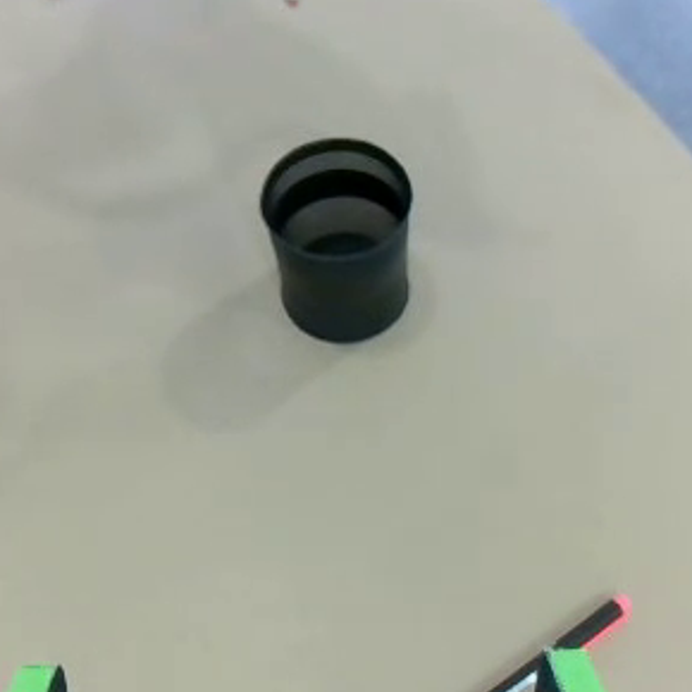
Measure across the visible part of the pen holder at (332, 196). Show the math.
True span ≈ 12.2 cm
Opposite edges: (336, 139), (336, 342)
Span in pixels = 342 - 139 = 203 px
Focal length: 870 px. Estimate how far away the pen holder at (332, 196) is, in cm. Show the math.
Depth = focal length · true span / span in pixels = 870 · 12.2 / 203 = 52.3 cm
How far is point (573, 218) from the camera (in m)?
0.55
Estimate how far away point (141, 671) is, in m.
0.47
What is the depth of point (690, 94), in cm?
175.1
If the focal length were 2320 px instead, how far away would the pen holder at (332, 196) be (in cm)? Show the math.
Depth = focal length · true span / span in pixels = 2320 · 12.2 / 203 = 139.4 cm
